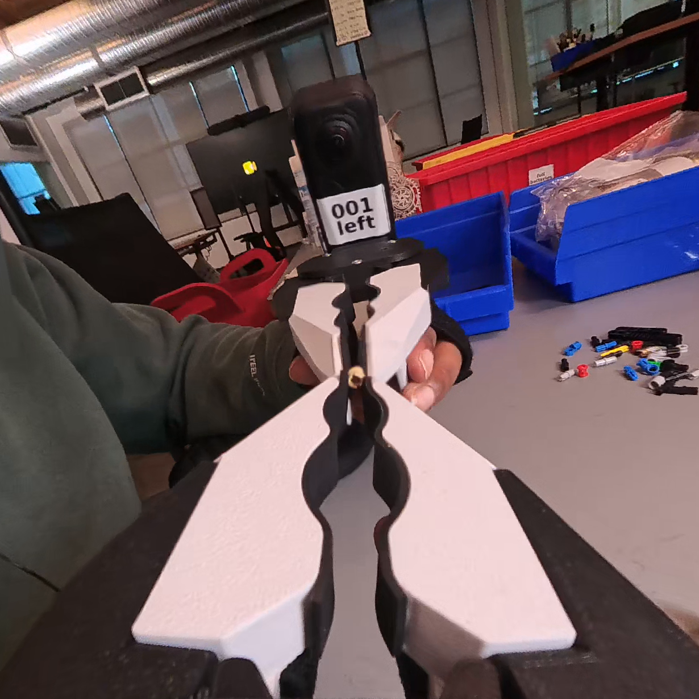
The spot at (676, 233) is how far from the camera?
That's 46.4 cm.
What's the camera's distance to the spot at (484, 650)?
5.6 cm from the camera.
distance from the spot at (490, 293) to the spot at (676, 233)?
I get 19.1 cm.
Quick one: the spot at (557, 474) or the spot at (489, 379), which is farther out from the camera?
The spot at (489, 379) is further away.
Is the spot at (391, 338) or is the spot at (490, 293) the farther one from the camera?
Probably the spot at (490, 293).
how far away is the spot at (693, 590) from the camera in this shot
Somewhere near 17.5 cm.
